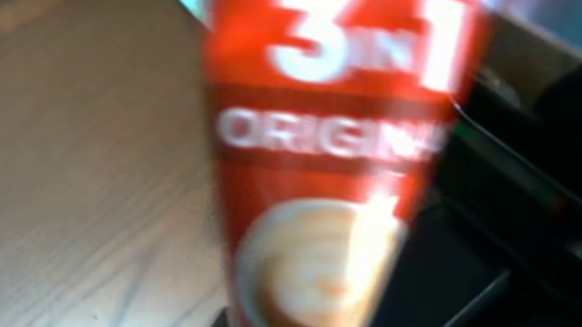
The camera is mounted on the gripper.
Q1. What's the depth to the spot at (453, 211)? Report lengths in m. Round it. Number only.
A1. 0.11

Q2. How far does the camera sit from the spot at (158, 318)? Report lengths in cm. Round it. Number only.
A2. 40

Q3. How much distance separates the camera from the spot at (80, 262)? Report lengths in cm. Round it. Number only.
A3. 37

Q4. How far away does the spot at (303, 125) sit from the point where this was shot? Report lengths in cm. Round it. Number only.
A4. 5

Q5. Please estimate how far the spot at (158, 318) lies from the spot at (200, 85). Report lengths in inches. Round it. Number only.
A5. 7

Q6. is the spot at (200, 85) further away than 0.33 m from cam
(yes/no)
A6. Yes.

